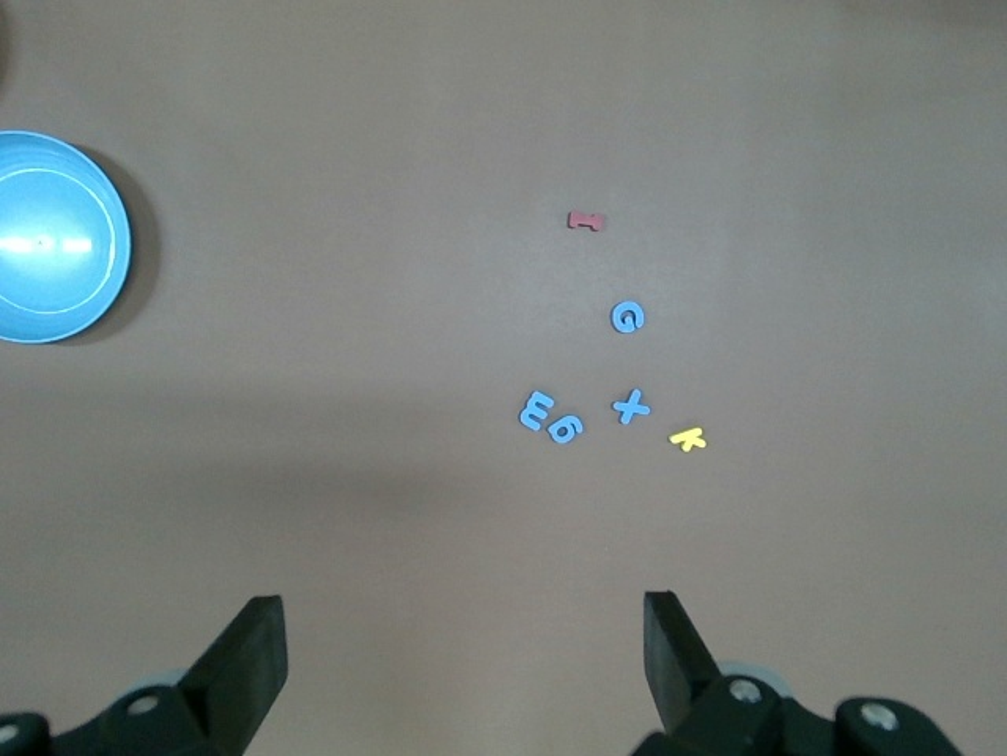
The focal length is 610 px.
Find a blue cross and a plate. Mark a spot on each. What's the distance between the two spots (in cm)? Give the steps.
Blue cross: pixel (631, 408), depth ≈ 62.6 cm
Plate: pixel (65, 227), depth ≈ 58.6 cm
Gap in the image plane ≈ 58.5 cm
Depth gap = 62.6 - 58.6 = 4.0 cm
Total distance = sqrt(gap in the image plane^2 + depth gap^2) = sqrt(58.5^2 + 4.0^2) = 58.6 cm
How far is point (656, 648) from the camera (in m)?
0.136
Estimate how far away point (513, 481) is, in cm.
63.7
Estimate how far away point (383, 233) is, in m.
0.603
